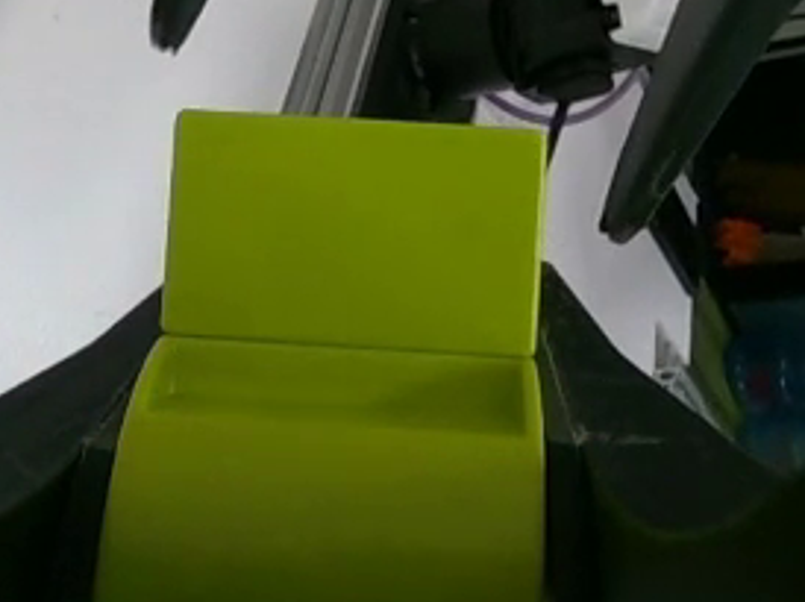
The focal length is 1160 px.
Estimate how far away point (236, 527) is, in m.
0.081
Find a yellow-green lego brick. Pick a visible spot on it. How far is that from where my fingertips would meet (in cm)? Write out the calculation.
Where the fingertips would meet: pixel (346, 286), depth ≈ 14.9 cm
Yellow-green lego brick: pixel (330, 233), depth ≈ 9.8 cm
Ahead = object depth − fingertip depth = 9.8 − 14.9 = -5.1 cm
Right of the fingertips ≈ 0.1 cm
Down from the fingertips ≈ -1.0 cm
Total distance = √(ahead² + right² + down²) = √((-5.1)² + 0.1² + (-1.0)²) = 5.2 cm
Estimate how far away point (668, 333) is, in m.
1.087
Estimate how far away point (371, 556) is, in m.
0.081
